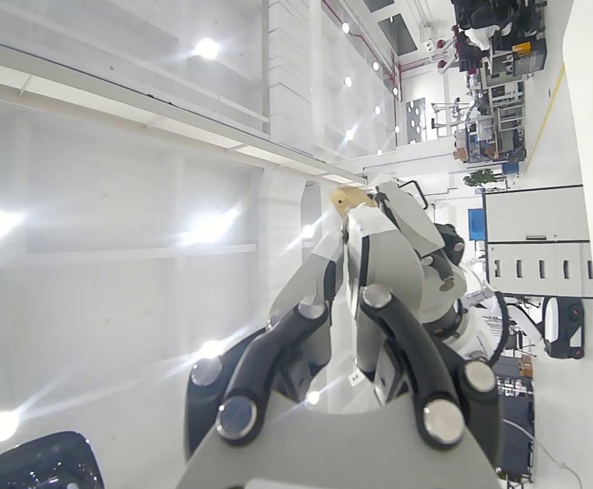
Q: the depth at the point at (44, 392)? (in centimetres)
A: Roughly 206.7 centimetres.
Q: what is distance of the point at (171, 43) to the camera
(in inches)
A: Roughly 100.3 inches.
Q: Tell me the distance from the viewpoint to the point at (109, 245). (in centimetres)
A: Roughly 235.8 centimetres.
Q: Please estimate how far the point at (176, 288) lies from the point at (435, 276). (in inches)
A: Roughly 116.1 inches.
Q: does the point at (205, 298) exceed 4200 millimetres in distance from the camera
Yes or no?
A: No.
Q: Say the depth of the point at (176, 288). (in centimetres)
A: Roughly 284.4 centimetres.
